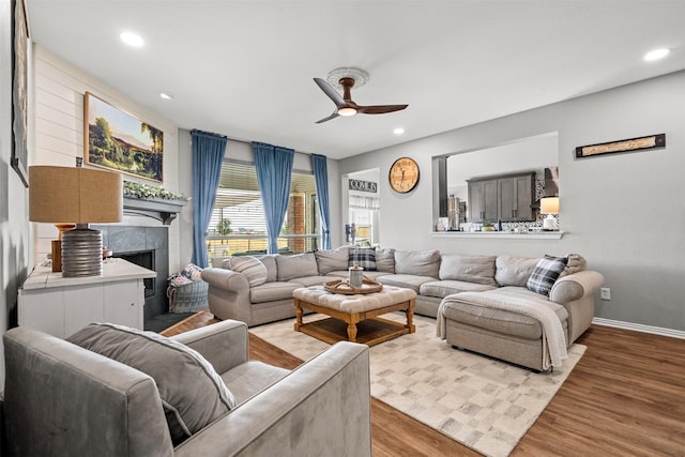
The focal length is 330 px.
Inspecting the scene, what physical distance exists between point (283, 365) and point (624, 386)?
246 cm

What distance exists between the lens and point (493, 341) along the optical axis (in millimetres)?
2648

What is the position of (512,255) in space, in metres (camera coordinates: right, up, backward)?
(2.26, -0.36, -4.33)

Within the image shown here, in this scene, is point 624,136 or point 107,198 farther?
point 624,136

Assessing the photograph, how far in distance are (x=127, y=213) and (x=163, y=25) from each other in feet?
7.16

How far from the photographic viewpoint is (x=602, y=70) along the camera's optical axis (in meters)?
3.12

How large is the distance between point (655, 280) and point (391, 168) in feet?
12.5

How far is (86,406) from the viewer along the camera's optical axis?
68cm

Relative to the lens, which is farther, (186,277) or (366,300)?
(186,277)

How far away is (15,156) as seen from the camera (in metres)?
1.38

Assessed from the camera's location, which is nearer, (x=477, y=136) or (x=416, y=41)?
(x=416, y=41)

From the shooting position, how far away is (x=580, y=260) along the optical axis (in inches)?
127

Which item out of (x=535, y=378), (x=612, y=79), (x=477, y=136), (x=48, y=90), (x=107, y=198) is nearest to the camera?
(x=107, y=198)

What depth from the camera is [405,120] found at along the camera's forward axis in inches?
177

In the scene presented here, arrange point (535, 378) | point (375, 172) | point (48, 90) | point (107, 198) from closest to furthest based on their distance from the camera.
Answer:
1. point (107, 198)
2. point (535, 378)
3. point (48, 90)
4. point (375, 172)

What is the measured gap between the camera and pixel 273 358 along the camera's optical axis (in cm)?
282

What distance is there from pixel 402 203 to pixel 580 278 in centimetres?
314

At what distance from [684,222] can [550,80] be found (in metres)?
1.89

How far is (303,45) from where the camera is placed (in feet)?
8.68

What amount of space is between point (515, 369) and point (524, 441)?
3.03 feet

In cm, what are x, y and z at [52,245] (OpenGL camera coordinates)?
(-152, -9, -171)

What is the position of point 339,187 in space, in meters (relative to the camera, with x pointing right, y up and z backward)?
(-0.06, 0.87, -6.96)

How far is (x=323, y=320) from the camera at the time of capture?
149 inches
